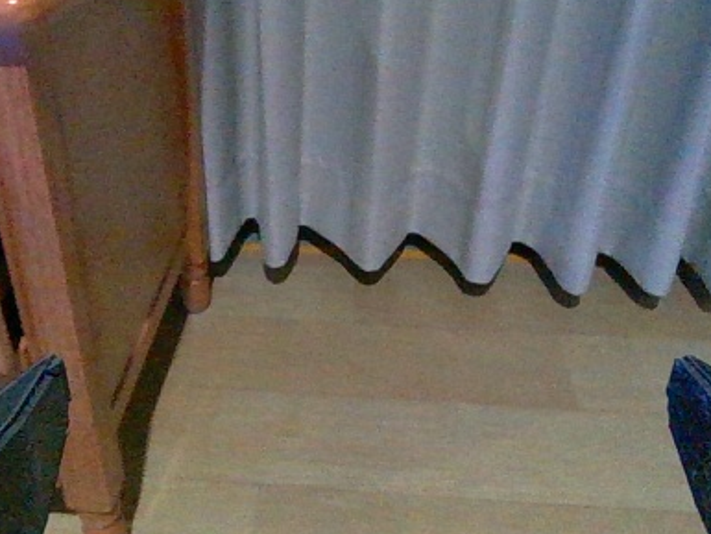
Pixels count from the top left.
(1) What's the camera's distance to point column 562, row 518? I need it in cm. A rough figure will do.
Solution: 74 centimetres
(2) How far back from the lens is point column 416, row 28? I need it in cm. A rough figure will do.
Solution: 83 centimetres
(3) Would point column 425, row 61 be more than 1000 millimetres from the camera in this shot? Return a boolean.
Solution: false
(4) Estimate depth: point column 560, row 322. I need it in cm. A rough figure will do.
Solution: 98 centimetres
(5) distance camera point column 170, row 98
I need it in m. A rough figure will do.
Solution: 0.74 metres
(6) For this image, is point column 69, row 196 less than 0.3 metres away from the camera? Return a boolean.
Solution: false
